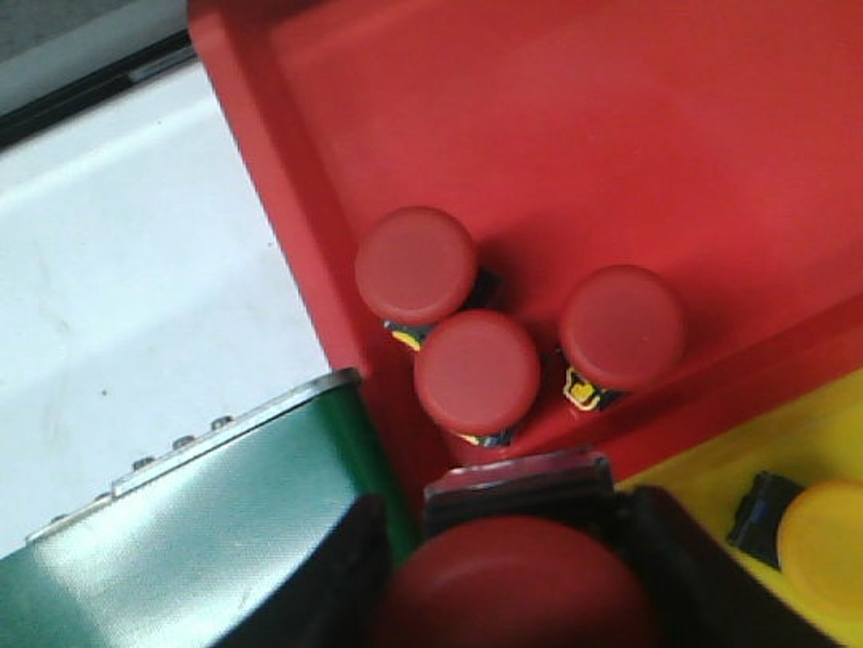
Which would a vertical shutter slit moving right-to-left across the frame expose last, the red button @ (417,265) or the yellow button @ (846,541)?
The red button
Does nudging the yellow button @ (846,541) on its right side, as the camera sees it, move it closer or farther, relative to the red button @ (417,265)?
Closer
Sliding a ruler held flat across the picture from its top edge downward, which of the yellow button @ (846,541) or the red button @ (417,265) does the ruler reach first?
The red button
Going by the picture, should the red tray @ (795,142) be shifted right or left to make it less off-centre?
Left
